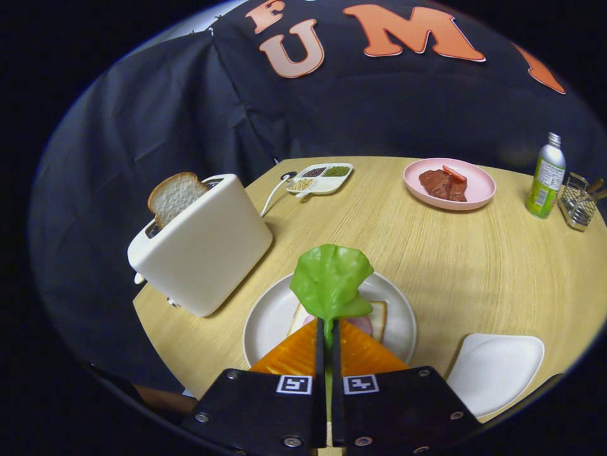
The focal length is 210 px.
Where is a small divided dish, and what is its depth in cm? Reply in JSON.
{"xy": [320, 178], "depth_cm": 50.6}
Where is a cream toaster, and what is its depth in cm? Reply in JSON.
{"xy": [203, 244], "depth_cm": 24.1}
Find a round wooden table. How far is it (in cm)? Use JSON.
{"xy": [488, 265], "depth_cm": 22.9}
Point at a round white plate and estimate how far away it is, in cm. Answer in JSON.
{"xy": [265, 316], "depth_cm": 23.3}
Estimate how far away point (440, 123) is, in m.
0.459
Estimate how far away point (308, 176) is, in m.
0.547
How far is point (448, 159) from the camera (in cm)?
41.9
